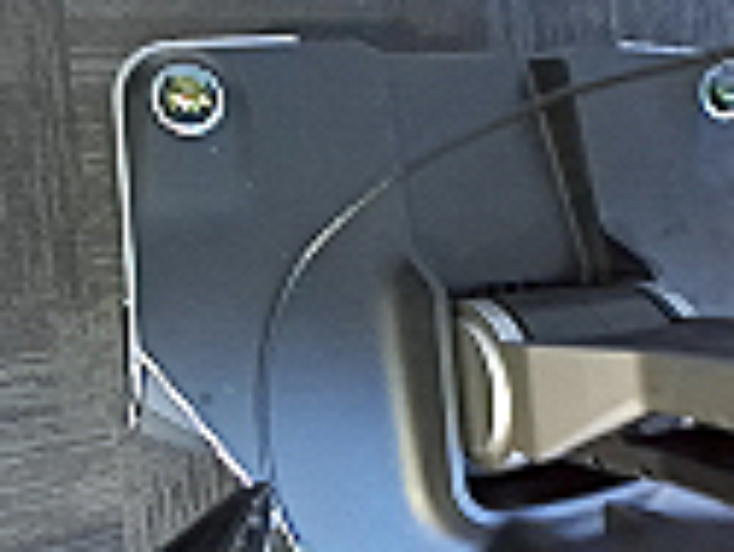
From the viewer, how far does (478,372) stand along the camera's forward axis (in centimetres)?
37.8

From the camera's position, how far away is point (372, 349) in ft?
1.358

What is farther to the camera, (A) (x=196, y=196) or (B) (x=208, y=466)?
(B) (x=208, y=466)

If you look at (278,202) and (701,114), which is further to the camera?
(701,114)

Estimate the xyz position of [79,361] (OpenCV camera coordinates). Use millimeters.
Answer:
(-349, 103, 614)

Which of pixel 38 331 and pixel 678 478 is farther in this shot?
pixel 38 331

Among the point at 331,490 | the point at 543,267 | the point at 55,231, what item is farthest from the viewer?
the point at 55,231

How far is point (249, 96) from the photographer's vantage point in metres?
0.425

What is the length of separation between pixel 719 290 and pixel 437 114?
327mm

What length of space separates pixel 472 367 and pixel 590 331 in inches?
3.28

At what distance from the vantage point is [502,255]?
0.501 metres

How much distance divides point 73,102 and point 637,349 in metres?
0.654

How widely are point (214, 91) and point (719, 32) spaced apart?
0.967m

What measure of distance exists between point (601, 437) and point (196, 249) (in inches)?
11.70

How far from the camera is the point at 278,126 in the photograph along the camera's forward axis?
429 millimetres

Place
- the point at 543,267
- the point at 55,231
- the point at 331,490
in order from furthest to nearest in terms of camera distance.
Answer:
the point at 55,231, the point at 543,267, the point at 331,490

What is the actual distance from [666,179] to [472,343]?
31.0 centimetres

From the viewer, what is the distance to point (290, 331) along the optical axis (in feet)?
1.317

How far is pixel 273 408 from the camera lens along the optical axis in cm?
38.8

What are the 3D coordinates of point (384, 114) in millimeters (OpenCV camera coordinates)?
(15, -140, 463)

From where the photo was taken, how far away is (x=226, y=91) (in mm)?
419

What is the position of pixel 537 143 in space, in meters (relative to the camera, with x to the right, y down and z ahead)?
(0.172, -0.134, 0.549)

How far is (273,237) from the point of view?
0.411 m
